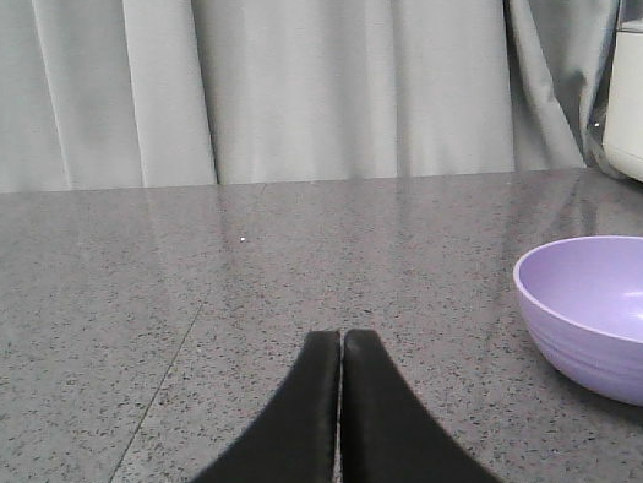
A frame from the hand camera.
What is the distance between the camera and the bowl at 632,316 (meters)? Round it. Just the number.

0.36

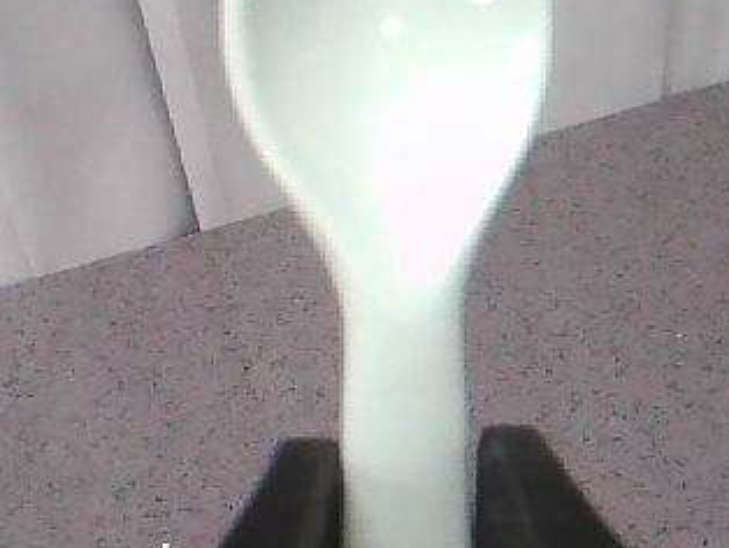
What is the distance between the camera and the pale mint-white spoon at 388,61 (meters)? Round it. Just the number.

0.13

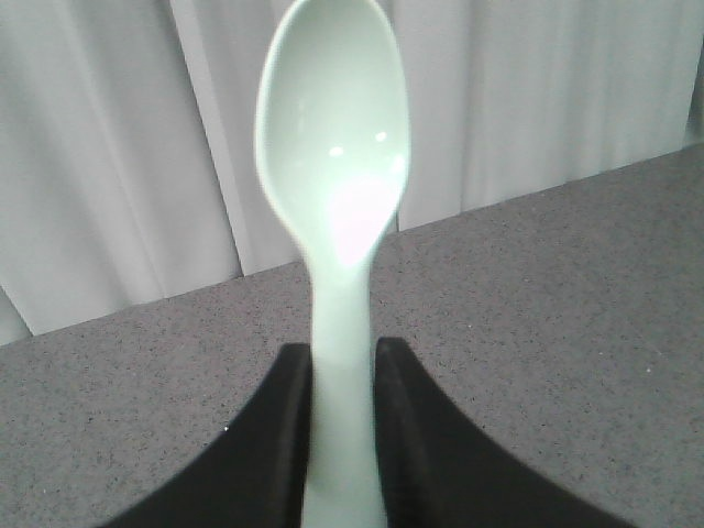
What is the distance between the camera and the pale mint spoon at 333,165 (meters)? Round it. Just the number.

0.15

